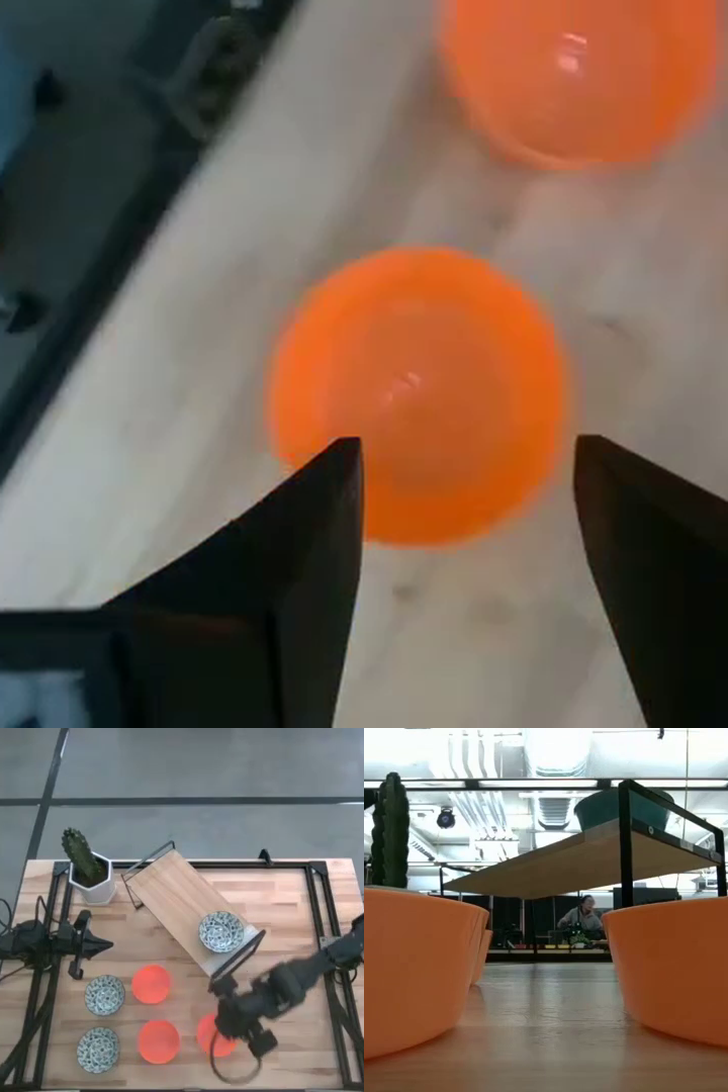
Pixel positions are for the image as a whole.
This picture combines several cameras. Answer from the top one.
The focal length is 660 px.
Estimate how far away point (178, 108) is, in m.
0.272
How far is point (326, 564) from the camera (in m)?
0.077
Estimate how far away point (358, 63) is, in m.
0.311
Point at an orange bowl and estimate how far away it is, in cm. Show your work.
Pixel: (417, 395)
Edges: (312, 289), (533, 498)
Apparent size = √((533 - 312)² + (498 - 289)²) = 304 px
True size ≈ 13.6 cm
Depth = focal length × true size / apparent size = 660 × 13.6 / 304 = 29.5 cm
